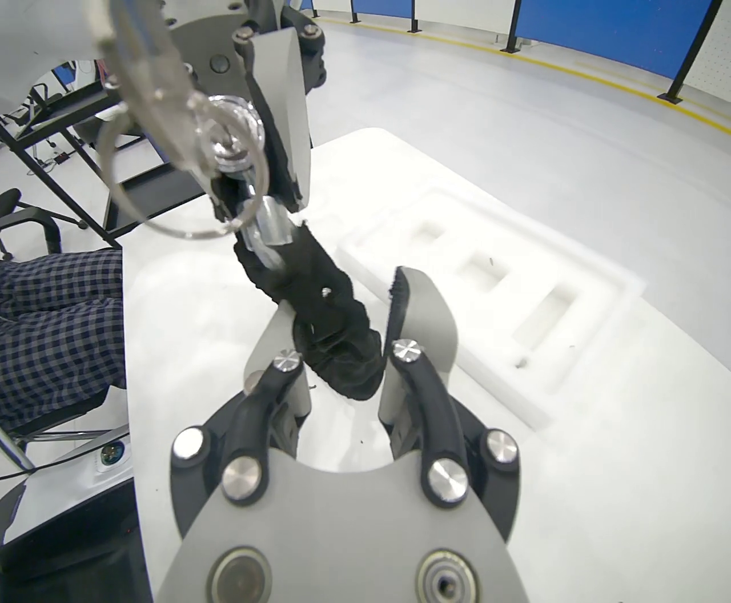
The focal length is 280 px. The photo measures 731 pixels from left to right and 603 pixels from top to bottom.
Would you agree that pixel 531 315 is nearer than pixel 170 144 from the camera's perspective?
No

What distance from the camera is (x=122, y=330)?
47.7cm

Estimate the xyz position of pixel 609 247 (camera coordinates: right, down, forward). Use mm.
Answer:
(1084, -175, 1070)

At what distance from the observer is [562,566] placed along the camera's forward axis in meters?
0.188

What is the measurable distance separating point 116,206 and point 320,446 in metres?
1.241

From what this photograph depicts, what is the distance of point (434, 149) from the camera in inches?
65.02

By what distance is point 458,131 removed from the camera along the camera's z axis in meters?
1.756

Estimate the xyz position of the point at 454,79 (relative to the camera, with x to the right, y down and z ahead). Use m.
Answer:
(0.910, -1.877, 2.320)

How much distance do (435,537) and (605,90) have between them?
125.32 inches

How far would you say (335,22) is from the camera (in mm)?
4189

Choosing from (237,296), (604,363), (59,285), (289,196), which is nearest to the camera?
(289,196)

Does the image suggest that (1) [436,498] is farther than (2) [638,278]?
No

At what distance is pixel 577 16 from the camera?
2056mm

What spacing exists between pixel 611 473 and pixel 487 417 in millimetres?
117

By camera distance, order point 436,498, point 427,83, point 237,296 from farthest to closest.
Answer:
1. point 427,83
2. point 237,296
3. point 436,498

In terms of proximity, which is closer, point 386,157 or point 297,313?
point 297,313

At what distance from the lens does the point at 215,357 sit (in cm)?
34.2

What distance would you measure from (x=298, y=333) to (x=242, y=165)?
0.065 metres

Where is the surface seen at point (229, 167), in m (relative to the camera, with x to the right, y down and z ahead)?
(-0.035, -0.035, 0.077)

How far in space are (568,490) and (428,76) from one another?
313.7cm

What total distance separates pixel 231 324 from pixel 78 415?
1.423ft

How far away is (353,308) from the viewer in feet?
0.384

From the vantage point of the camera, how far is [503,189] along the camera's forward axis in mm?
1366
